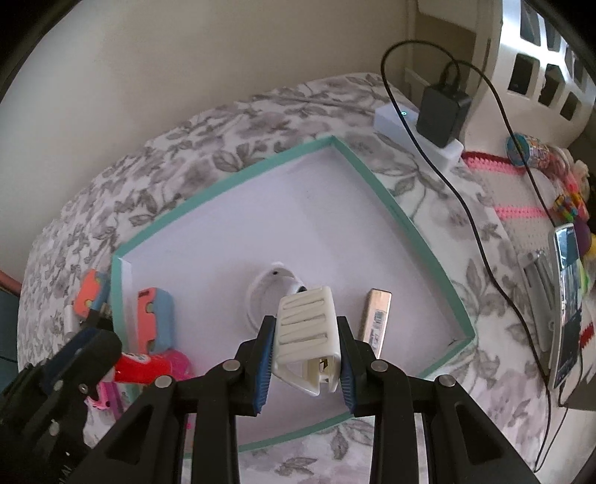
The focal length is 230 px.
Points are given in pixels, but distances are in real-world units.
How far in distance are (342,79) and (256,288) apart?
1.340 feet

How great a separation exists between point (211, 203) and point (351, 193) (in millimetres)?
146

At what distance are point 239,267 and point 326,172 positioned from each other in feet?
0.434

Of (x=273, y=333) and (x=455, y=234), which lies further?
(x=455, y=234)

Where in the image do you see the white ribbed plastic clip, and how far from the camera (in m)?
(306, 335), 0.099 m

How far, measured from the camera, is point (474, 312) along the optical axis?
156mm

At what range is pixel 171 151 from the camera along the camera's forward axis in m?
0.310

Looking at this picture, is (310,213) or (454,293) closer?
(454,293)

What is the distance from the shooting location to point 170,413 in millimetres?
54

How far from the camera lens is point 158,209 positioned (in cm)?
25.7

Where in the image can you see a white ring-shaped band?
(260,298)

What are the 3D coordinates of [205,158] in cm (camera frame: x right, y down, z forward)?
(-13.0, -14.0, 26.7)

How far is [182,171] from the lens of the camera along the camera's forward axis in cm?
27.5

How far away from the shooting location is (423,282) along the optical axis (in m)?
0.172

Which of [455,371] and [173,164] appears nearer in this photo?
[455,371]

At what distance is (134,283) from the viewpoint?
219 mm

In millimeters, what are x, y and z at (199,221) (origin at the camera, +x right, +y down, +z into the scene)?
(-113, -45, 232)

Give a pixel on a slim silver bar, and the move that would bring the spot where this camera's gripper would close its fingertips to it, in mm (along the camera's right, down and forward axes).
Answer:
[377,320], offset (51, 4, 19)

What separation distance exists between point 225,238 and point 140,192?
0.641 feet

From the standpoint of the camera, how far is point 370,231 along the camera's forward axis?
7.78 inches
